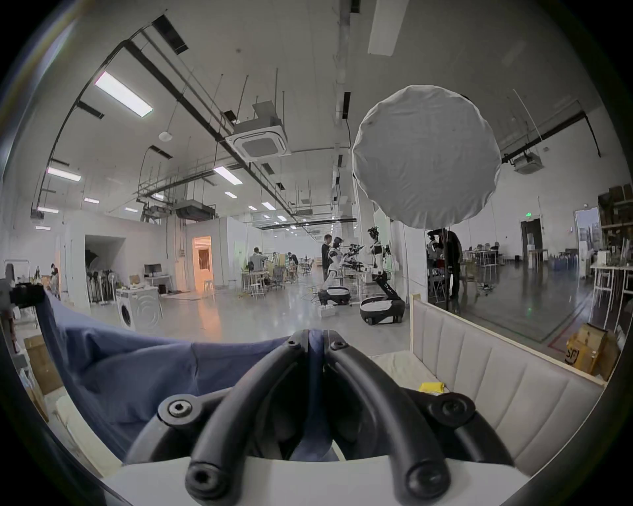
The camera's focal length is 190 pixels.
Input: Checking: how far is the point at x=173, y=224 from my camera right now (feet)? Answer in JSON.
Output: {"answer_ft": 20.4}
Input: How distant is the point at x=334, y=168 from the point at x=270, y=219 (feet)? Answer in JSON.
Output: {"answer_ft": 11.2}
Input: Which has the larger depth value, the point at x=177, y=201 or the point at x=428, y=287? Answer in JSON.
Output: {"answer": "point at x=177, y=201"}
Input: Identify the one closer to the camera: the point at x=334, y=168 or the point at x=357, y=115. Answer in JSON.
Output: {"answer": "point at x=357, y=115"}
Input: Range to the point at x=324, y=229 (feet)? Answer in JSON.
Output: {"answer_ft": 25.3}
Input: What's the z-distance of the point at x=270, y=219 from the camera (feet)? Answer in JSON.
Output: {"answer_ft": 25.5}
